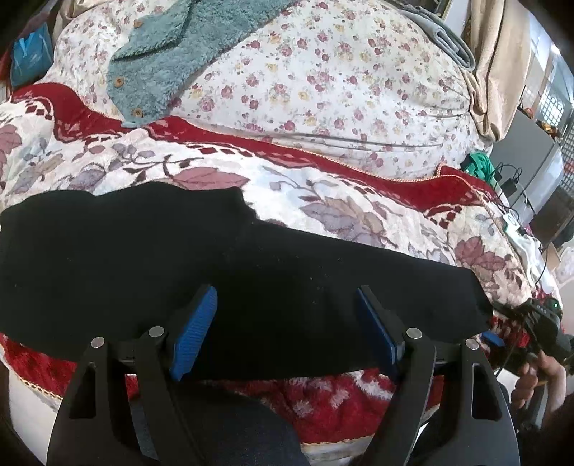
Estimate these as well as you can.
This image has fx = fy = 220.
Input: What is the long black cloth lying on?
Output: A floral blanket with red borders
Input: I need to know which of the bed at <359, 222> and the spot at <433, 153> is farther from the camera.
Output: The spot at <433, 153>
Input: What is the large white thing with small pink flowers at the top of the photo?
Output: It is a piece of fabric or bedding with a small pink floral print.
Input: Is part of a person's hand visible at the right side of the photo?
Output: Yes, at the right edge
